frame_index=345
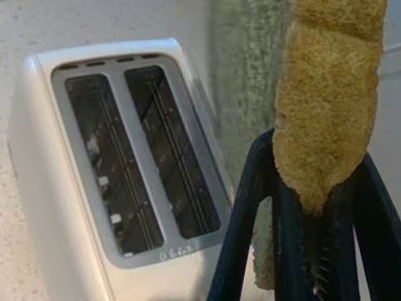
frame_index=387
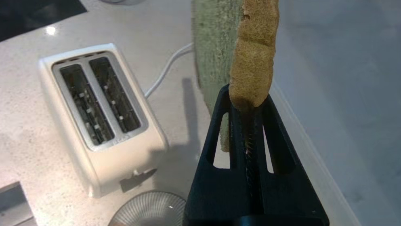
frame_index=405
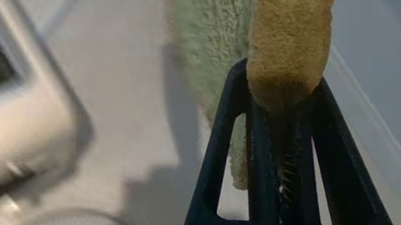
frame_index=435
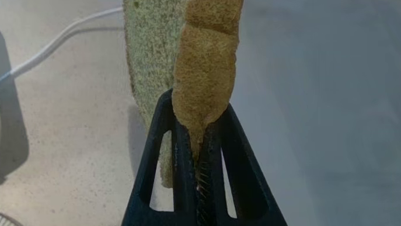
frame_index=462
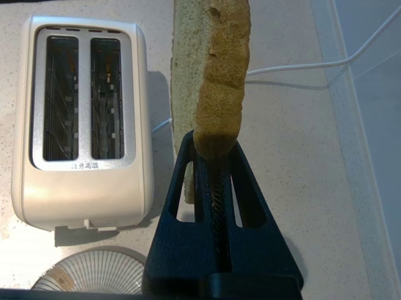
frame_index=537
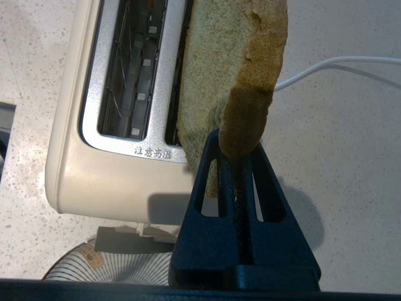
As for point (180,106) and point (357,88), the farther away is point (357,88).
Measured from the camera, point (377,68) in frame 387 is 49.1 cm away.
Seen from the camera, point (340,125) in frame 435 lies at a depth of 53.2 cm.
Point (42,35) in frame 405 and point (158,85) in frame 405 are 14.9 cm apart.
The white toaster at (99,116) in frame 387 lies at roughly 39.6 cm from the camera.
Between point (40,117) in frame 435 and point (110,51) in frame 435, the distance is 18.7 cm.
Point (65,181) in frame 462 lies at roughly 24.5 cm from the camera.
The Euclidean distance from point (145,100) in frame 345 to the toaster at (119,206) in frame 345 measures 8.3 cm.
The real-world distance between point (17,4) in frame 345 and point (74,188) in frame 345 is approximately 31.0 cm.
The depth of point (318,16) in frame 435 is 53.5 cm.
